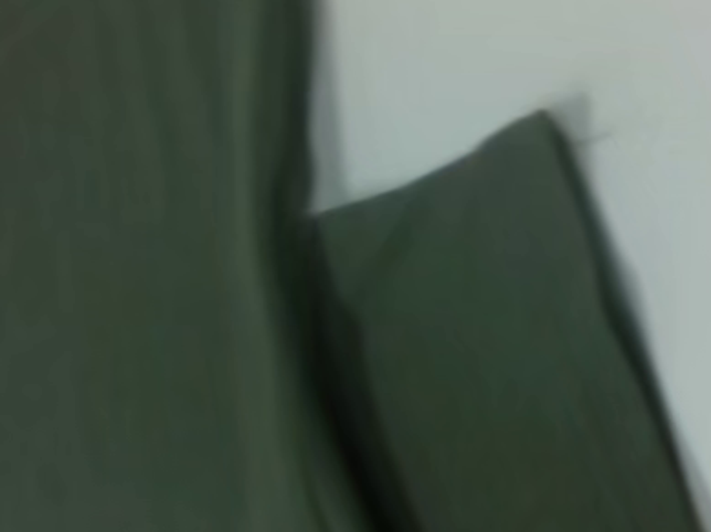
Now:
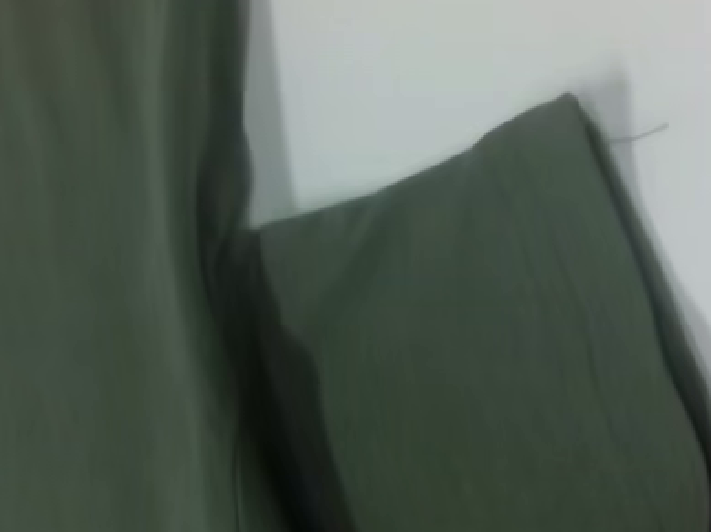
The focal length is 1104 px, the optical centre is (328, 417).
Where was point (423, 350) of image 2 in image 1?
[439, 309]
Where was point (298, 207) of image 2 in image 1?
[349, 194]
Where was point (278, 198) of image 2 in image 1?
[335, 186]
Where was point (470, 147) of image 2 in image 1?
[472, 150]
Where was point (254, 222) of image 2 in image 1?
[316, 210]
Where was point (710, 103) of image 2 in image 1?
[644, 116]
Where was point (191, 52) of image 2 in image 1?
[267, 79]
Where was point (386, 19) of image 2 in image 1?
[414, 52]
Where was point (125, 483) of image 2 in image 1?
[219, 419]
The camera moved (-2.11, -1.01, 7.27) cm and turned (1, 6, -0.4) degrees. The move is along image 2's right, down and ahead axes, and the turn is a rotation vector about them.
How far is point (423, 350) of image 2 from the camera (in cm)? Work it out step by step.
In image 1: (439, 309)
Lens distortion: small
Corrected for the turn = (439, 309) rotated by (-1, -6, 0.4) degrees = (324, 329)
Parallax in x = 324 - 423 = -99 px
Pixels from centre = 324 - 328 = -4 px
Depth = (focal length * move right - pixels from centre * move ahead) / parallax = (1104 * (-2.11) - (-4) * 7.27) / (-99) = (-2329.44 - (-29.08)) / (-99) = -2300.36 / (-99) = 23.2 cm
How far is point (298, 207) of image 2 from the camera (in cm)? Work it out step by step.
In image 1: (349, 194)
Lens distortion: small
Corrected for the turn = (349, 194) rotated by (-1, -6, 0.4) degrees = (235, 213)
Parallax in x = 235 - 298 = -63 px
Pixels from centre = 235 - 328 = -93 px
Depth = (focal length * move right - pixels from centre * move ahead) / parallax = (1104 * (-2.11) - (-93) * 7.27) / (-63) = (-2329.44 - (-676.11)) / (-63) = -1653.33 / (-63) = 26.2 cm
